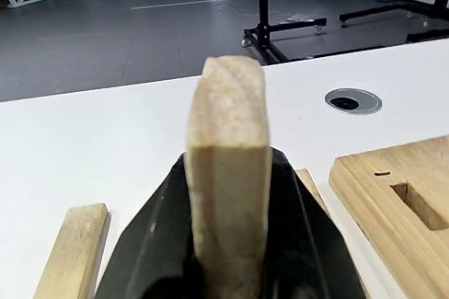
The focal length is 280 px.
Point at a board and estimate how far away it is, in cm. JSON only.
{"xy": [65, 287], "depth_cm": 14.0}
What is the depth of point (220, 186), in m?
0.05
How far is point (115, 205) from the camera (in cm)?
19.6
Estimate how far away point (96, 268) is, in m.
0.16
